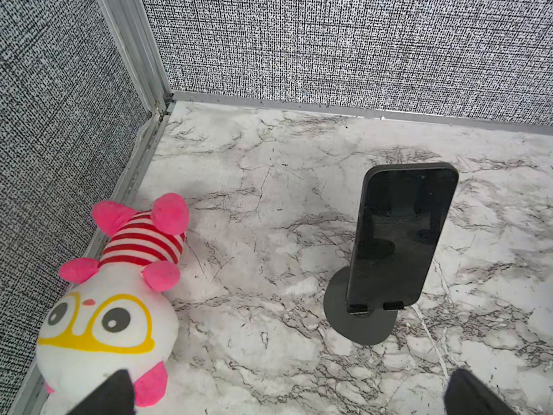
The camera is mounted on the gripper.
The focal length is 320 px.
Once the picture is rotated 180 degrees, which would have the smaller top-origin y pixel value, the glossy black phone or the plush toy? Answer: the plush toy
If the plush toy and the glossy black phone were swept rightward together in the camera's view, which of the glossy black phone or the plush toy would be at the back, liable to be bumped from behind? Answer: the plush toy
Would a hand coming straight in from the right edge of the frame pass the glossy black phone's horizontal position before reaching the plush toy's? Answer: yes
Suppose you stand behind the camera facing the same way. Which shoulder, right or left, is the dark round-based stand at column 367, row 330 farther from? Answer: left
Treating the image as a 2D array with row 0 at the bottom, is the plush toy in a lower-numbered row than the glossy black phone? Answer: yes
